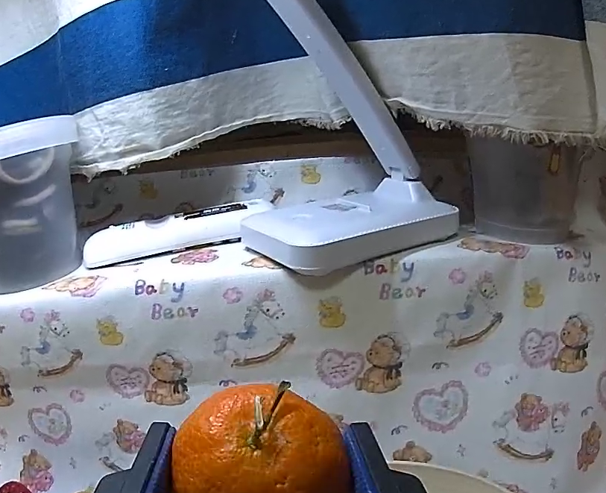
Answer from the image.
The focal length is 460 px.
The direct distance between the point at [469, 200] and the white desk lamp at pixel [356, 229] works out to 14.8 centimetres.
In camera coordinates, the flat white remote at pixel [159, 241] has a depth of 29.5 centimetres.
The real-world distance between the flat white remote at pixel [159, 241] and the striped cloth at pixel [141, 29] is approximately 14.1 centimetres.
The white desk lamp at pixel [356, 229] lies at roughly 25.3 centimetres from the camera.
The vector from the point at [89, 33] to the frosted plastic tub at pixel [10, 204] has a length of 12.2 centimetres.
